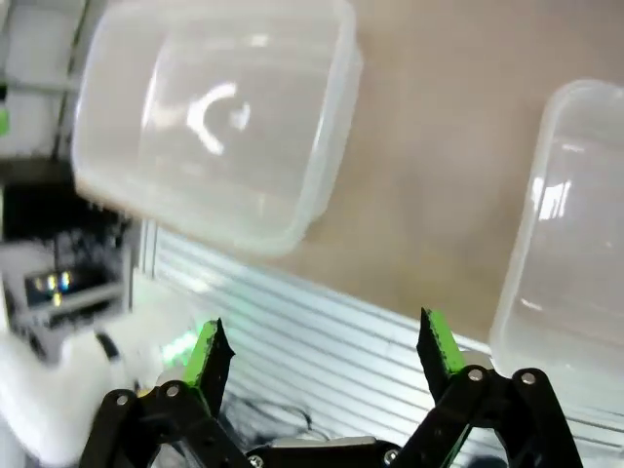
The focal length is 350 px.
Taking depth into account, the surface at x=96, y=92 and the surface at x=484, y=370 are 0.630 m apart.
The segment joining the surface at x=45, y=33 and the surface at x=51, y=441 has a length of 2.465 m.
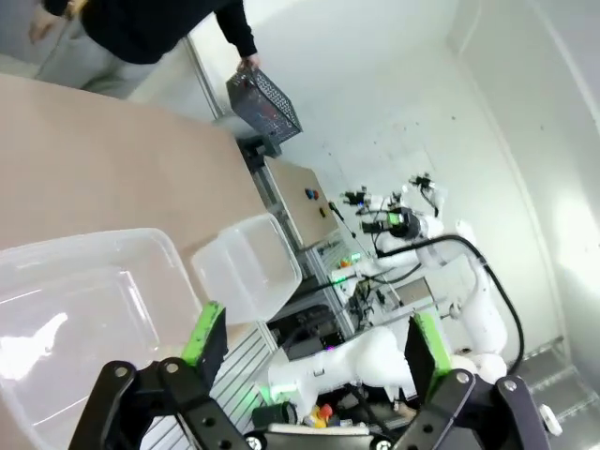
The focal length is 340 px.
Taking depth into account, the surface at x=468, y=114 and the surface at x=326, y=298 are 2.082 m apart.
The segment joining the surface at x=515, y=49 and the surface at x=303, y=232 has a length of 1.918 m.
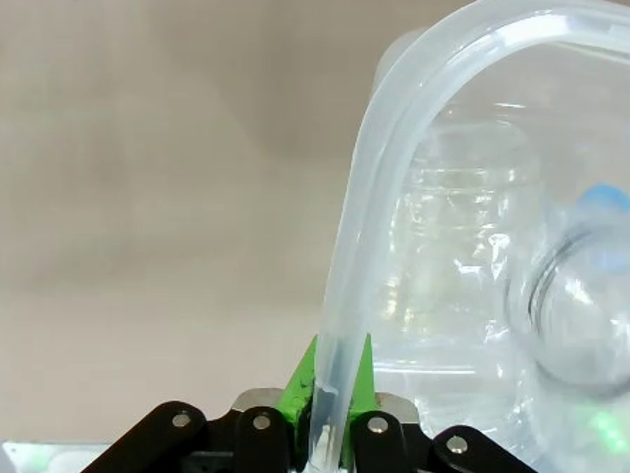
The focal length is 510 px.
Taking depth into account, the surface at x=298, y=38 and the surface at x=27, y=402 are 0.340 m apart.
The segment joining the surface at x=24, y=3 and the surface at x=149, y=4 has a length of 0.070 m.
